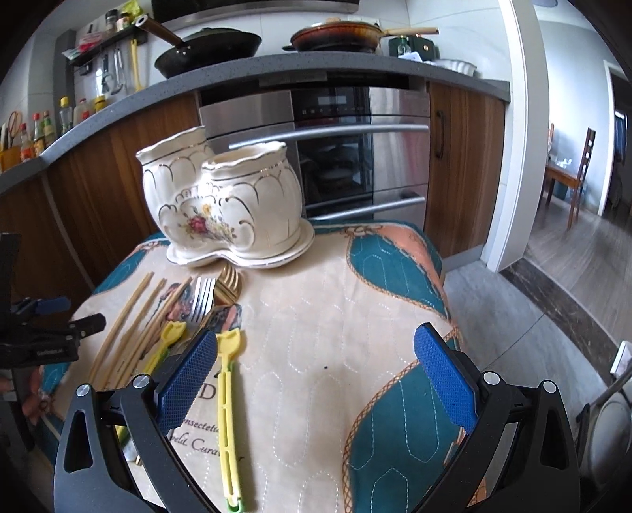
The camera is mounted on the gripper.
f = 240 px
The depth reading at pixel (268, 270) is 9.7in.
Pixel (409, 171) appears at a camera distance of 24.7in.
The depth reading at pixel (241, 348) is 6.7in.
